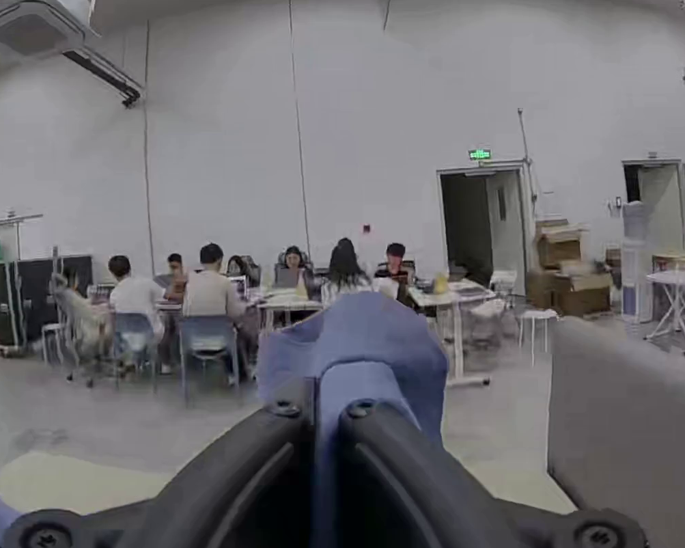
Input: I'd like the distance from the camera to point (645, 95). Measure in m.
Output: 5.766 m
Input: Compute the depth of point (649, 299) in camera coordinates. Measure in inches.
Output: 145.8 in
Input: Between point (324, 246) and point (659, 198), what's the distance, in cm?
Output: 734.6 cm
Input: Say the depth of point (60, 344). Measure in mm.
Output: 4138 mm
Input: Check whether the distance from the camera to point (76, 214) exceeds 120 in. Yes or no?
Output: Yes
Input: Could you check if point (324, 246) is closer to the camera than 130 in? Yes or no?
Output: No
